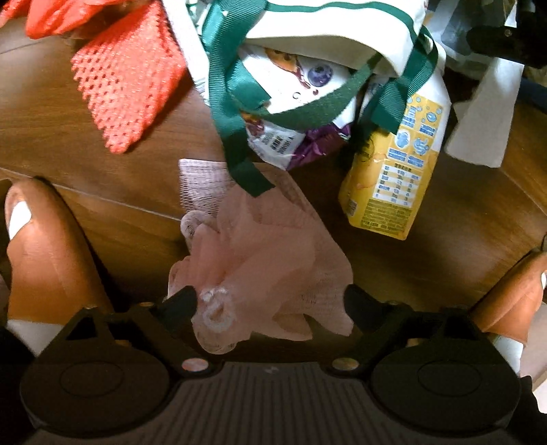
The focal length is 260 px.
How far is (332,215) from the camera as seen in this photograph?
7.52 inches

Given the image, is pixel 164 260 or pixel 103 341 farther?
pixel 164 260

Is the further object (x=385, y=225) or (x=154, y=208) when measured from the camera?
(x=154, y=208)

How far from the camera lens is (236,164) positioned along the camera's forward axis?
0.154 m

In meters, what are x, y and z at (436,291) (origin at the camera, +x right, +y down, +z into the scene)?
(0.184, 0.071, 0.235)

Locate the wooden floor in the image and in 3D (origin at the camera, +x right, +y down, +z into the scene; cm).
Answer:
(103, 191), at (-14.4, -3.1, 18.4)

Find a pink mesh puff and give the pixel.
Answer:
(260, 264)

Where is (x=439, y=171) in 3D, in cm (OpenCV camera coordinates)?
(13.6, -4.6, 17.2)

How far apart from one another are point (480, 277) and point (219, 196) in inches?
12.12

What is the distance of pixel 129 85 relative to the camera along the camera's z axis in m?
0.128

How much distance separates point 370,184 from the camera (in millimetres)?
138

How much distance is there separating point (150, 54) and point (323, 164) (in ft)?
0.448

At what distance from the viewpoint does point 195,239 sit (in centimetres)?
18.4

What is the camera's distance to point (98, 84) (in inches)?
5.05

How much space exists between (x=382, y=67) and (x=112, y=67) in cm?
16.5

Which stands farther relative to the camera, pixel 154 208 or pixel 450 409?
pixel 154 208

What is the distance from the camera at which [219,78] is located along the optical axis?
0.118 m

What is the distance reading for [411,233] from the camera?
199 mm

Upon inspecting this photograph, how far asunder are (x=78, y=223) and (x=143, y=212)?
0.085 metres
